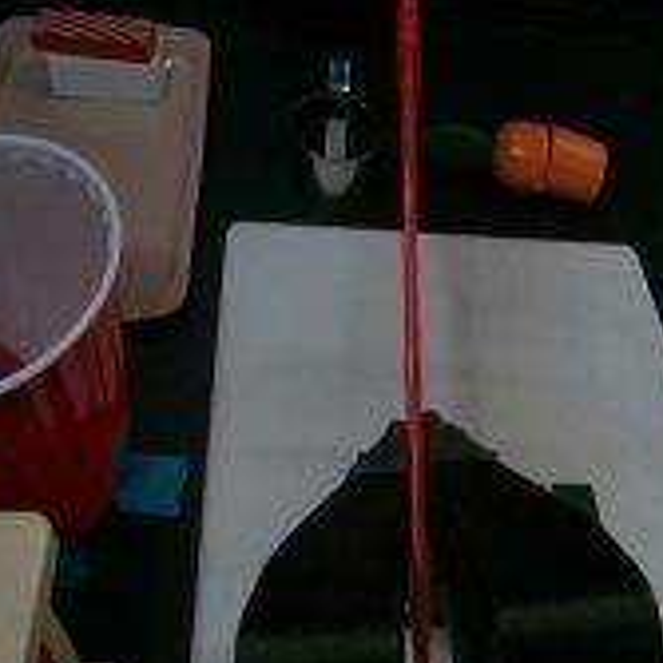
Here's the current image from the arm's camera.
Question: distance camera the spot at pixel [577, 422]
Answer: 33.7cm

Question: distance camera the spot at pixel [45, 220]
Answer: 27.1cm

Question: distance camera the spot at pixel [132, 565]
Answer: 28.5cm

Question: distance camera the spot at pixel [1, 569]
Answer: 17.4cm

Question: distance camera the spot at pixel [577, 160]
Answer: 41.1cm

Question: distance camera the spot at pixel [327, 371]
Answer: 34.8cm

